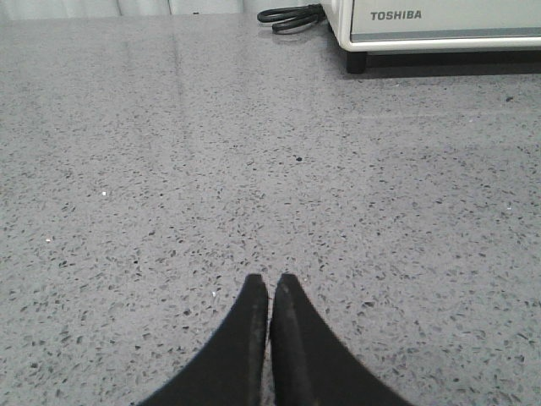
### How far into the scene is the spot at 318,68, counting from the camera? Tell me briefly.
39.7 centimeters, roughly.

### Depth reading at the spot at 483,287? Tell me briefly.
It's roughly 17.3 centimeters from the lens.

### Check: the spot at 6,129 nearer than 20 centimeters to camera?
No.

### What's the depth of the spot at 19,105 in this frame? Tell me briefly.
35.0 centimeters, roughly.

### 40 centimeters — is the spot at 46,132 closer than that to the camera?
Yes.

